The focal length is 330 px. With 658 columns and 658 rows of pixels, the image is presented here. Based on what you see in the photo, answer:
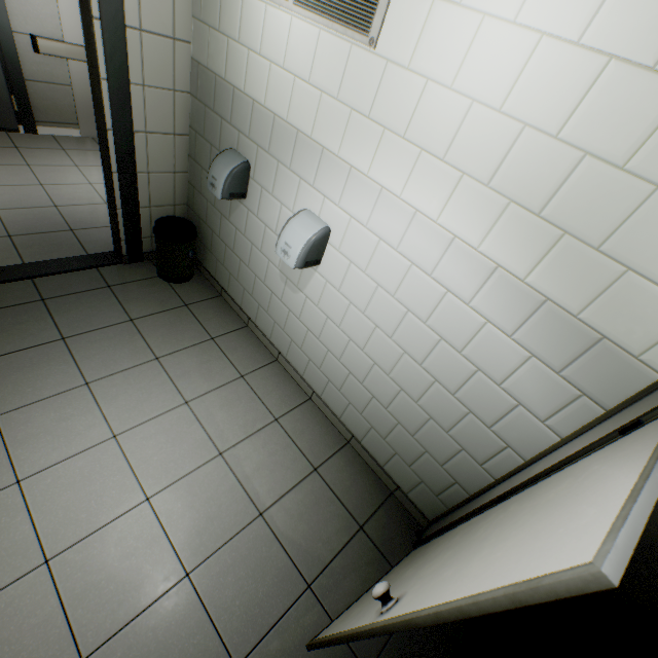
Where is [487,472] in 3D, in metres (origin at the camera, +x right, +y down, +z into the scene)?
(0.93, 0.84, 1.92)

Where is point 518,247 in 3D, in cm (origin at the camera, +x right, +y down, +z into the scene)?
(83, -36, 144)

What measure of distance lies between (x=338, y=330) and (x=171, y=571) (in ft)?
5.73

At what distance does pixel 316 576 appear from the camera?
2.03 metres

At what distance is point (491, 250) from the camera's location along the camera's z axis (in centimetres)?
152

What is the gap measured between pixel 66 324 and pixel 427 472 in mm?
3048

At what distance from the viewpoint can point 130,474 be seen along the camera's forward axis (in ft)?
6.89

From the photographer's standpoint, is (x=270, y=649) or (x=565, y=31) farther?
(x=270, y=649)

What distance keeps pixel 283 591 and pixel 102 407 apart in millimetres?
1711

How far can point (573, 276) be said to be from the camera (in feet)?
4.40

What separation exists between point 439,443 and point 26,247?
13.3 ft

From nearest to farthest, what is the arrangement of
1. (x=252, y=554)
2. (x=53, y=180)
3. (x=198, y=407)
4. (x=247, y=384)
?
1. (x=252, y=554)
2. (x=198, y=407)
3. (x=247, y=384)
4. (x=53, y=180)

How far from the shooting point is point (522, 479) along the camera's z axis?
5.03ft

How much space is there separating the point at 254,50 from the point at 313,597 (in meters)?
3.43

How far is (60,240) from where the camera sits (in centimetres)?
336

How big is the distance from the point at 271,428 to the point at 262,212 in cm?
172

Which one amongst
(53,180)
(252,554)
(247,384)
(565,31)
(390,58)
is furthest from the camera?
(53,180)

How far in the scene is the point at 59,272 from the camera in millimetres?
3039

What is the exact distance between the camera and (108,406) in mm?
2354

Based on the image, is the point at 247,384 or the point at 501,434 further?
the point at 247,384

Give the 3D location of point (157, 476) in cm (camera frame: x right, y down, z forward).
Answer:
(-111, 96, 214)

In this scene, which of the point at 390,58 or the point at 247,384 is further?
the point at 247,384

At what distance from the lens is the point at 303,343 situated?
9.12 ft
